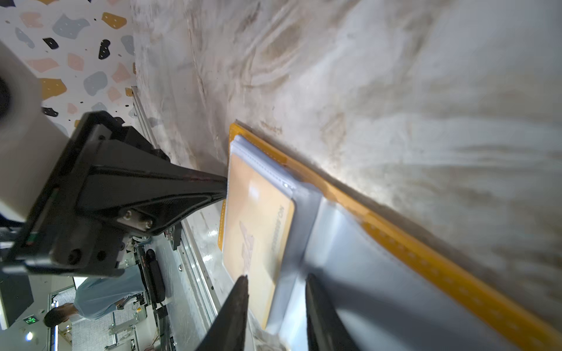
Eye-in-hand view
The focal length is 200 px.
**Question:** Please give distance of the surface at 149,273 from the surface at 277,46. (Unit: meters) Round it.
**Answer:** Straight line: 0.68 m.

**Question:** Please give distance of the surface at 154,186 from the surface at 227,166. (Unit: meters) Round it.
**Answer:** Straight line: 0.05 m.

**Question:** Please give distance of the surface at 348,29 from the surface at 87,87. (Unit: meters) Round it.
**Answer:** Straight line: 0.62 m.

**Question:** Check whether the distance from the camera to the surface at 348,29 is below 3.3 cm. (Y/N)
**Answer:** N

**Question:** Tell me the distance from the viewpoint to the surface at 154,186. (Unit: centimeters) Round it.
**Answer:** Its depth is about 12 cm.

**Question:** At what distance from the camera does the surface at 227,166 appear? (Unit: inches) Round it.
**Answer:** It's 6 in away.

